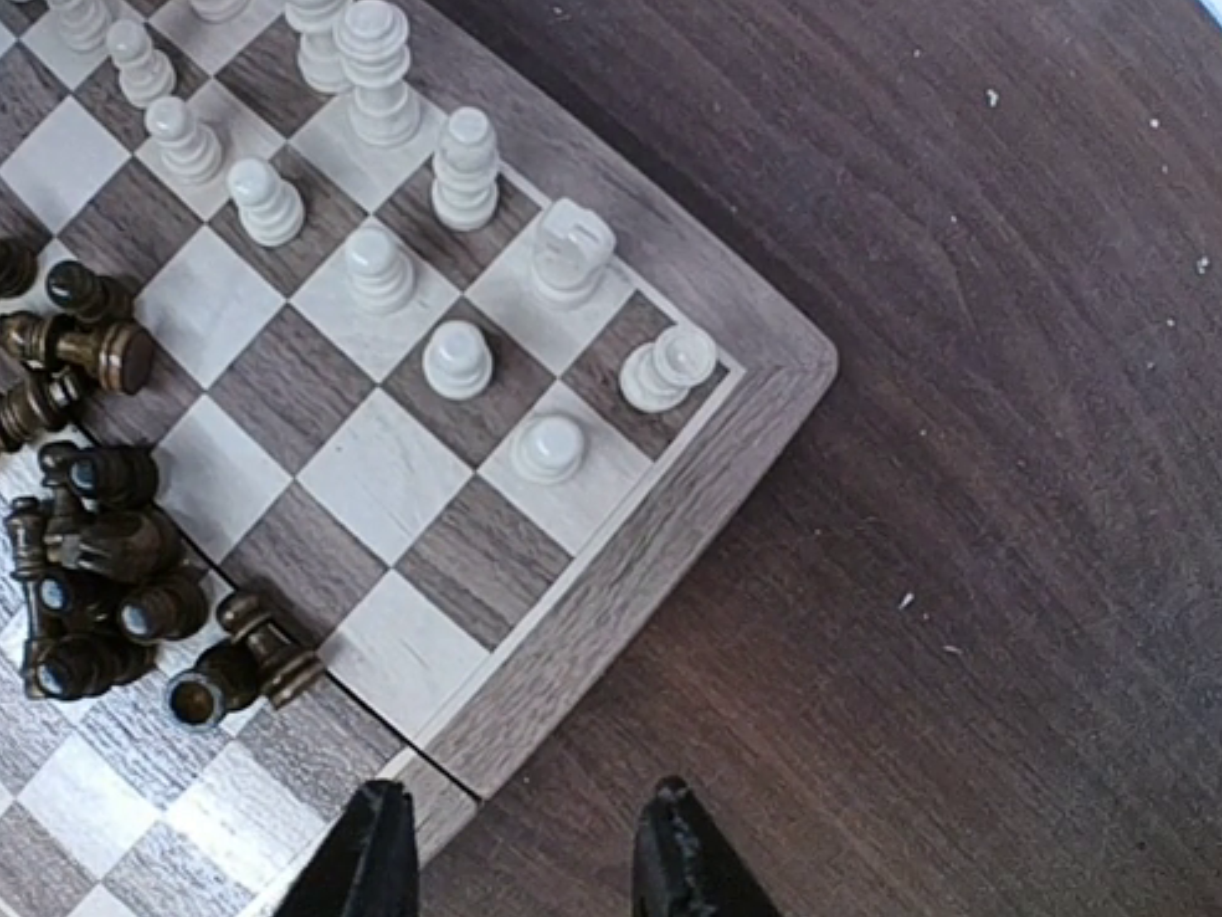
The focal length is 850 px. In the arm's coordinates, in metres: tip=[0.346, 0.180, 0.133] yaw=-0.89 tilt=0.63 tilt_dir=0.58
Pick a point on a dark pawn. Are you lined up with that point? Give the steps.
Dark pawn: pixel (88, 294)
Spot straight below the gripper: (494, 688)
Error right in the image ≈ -0.092 m
Error up in the image ≈ 0.087 m
Image right, in the arm's axes = (cos(yaw), sin(yaw)) = (cos(-0.89), sin(-0.89)) = (0.629, -0.777)
Image up, in the arm's axes = (-sin(yaw), cos(yaw)) = (0.777, 0.629)
Move = error right · image right + error up · image up = -0.092 · (0.629, -0.777) + 0.087 · (0.777, 0.629) = (0.010, 0.126) m
New position = tip + move = (0.346, 0.180) + (0.010, 0.126) = (0.356, 0.306) m
Distance to move = √(0.010² + 0.126²) = 0.126 m
Lined up (within 0.02 m)? 0.126 ≥ 0.02, so no
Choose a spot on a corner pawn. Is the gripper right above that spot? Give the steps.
Corner pawn: pixel (381, 269)
Spot straight below the gripper: (494, 688)
Error right in the image ≈ -0.024 m
Error up in the image ≈ 0.096 m
Image right, in the arm's axes = (cos(yaw), sin(yaw)) = (cos(-0.89), sin(-0.89)) = (0.629, -0.777)
Image up, in the arm's axes = (-sin(yaw), cos(yaw)) = (0.777, 0.629)
Move = error right · image right + error up · image up = -0.024 · (0.629, -0.777) + 0.096 · (0.777, 0.629) = (0.059, 0.079) m
New position = tip + move = (0.346, 0.180) + (0.059, 0.079) = (0.405, 0.259) m
Distance to move = √(0.059² + 0.079²) = 0.099 m
Lined up (within 0.02 m)? 0.099 ≥ 0.02, so no
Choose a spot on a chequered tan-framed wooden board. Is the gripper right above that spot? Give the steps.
Chequered tan-framed wooden board: pixel (88, 831)
Spot straight below the gripper: (494, 688)
Error right in the image ≈ -0.103 m
Error up in the image ≈ -0.044 m
Image right, in the arm's axes = (cos(yaw), sin(yaw)) = (cos(-0.89), sin(-0.89)) = (0.629, -0.777)
Image up, in the arm's axes = (-sin(yaw), cos(yaw)) = (0.777, 0.629)
Move = error right · image right + error up · image up = -0.103 · (0.629, -0.777) + (-0.044) · (0.777, 0.629) = (-0.099, 0.052) m
New position = tip + move = (0.346, 0.180) + (-0.099, 0.052) = (0.247, 0.232) m
Distance to move = √((-0.099)² + 0.052²) = 0.112 m
Lined up (within 0.02 m)? 0.112 ≥ 0.02, so no
